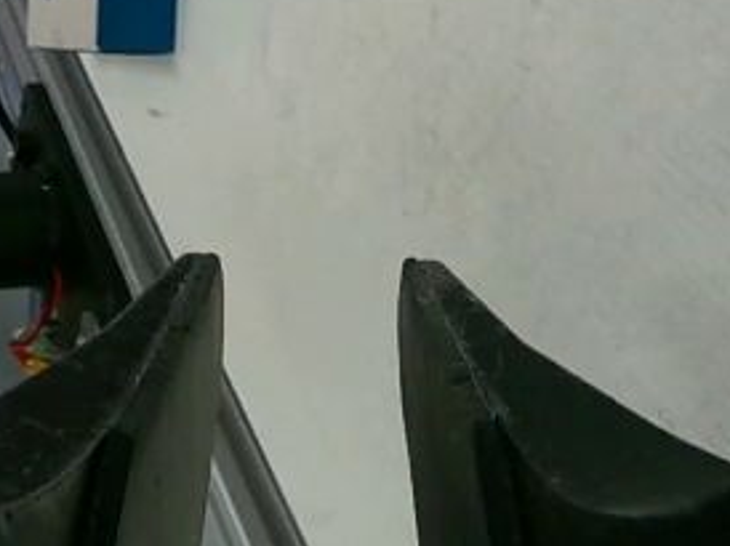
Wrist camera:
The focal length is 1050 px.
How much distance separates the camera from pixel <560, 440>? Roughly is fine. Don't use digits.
Eight centimetres
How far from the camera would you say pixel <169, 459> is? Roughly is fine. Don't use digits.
Eleven centimetres
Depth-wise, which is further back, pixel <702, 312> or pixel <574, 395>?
Pixel <702, 312>
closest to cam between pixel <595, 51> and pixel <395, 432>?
Pixel <595, 51>
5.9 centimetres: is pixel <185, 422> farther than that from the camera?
Yes
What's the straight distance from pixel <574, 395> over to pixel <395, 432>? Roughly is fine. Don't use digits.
Twenty-one centimetres
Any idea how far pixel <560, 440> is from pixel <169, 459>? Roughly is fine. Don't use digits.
Four centimetres
